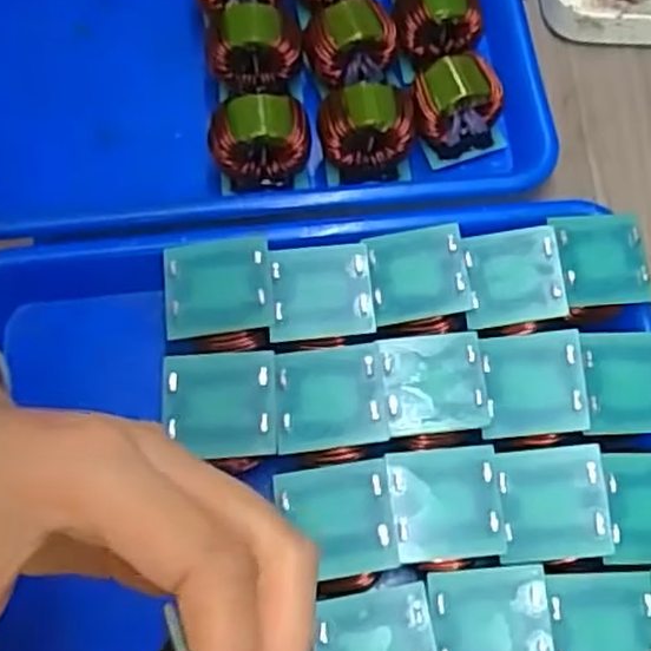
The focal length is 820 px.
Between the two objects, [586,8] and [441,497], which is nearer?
[441,497]

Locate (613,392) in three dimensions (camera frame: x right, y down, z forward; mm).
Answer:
(128, 30, 353)

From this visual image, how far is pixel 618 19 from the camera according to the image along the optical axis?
0.461 m

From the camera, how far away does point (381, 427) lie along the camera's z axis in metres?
0.351

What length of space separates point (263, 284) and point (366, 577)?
0.133m

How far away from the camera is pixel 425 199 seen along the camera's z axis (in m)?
0.413

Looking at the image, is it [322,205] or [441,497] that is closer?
[441,497]

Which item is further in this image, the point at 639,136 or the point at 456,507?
the point at 639,136

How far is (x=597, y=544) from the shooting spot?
0.328 meters

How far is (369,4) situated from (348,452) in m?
0.240

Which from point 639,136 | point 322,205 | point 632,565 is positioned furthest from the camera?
point 639,136

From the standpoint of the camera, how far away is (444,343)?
366mm

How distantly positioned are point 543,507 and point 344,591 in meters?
0.088

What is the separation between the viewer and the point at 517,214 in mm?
407

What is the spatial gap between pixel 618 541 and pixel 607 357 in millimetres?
79

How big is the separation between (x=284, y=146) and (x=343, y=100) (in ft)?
0.122

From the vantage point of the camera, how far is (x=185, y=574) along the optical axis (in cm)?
16.8

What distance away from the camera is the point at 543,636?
0.316 metres

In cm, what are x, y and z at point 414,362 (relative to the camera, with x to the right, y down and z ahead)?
(4.0, 1.6, 36.3)

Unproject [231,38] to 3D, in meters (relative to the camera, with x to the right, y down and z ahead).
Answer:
(-0.048, -0.148, 0.424)

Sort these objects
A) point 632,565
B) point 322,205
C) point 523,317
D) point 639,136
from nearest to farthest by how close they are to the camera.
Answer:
point 632,565 → point 523,317 → point 322,205 → point 639,136

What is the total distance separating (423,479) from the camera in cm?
34.4

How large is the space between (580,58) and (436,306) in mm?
220
